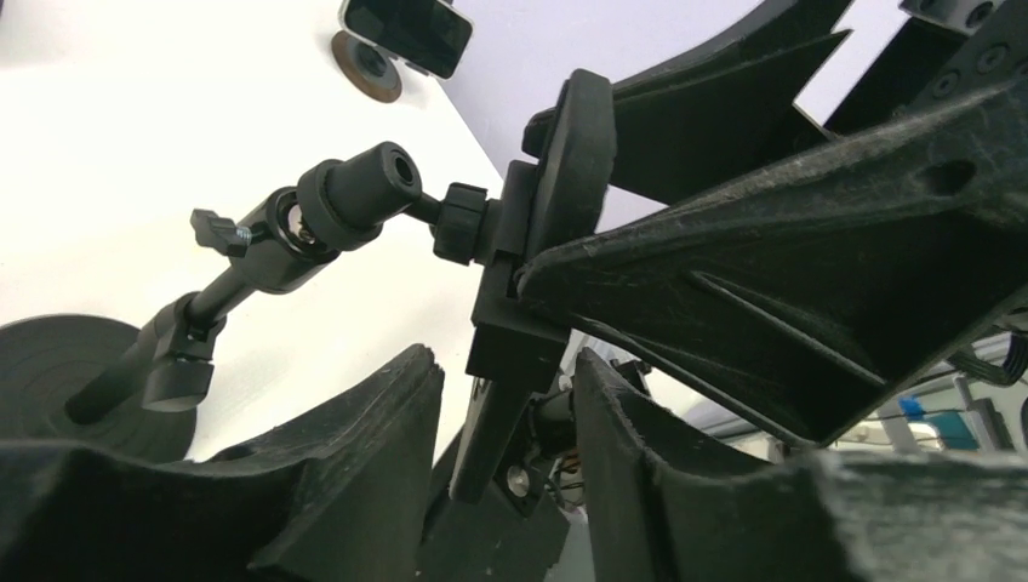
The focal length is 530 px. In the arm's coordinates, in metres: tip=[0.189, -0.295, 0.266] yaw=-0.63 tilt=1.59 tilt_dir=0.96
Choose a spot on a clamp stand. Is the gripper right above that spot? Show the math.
Clamp stand: pixel (76, 387)
Where the gripper would land: (504, 355)
Offset right in the image ≈ -0.070 m
Offset up in the image ≈ 0.055 m (as if seen from straight overhead; perspective puts the point's pixel below the landing spot)
Image right, in the arm's axes = (cos(yaw), sin(yaw)) = (cos(-0.63), sin(-0.63)) = (0.808, -0.589)
Image up, in the arm's axes = (-sin(yaw), cos(yaw)) = (0.589, 0.808)
Move = offset right * image right + offset up * image up = -0.070 * (0.808, -0.589) + 0.055 * (0.589, 0.808) = (-0.024, 0.086) m
New position = tip + move = (0.189, -0.295) + (-0.024, 0.086) = (0.165, -0.209) m
Length of the move = sqrt((-0.024)^2 + 0.086^2) = 0.089 m
Lined up (within 0.02 m)? 0.089 >= 0.02, so no
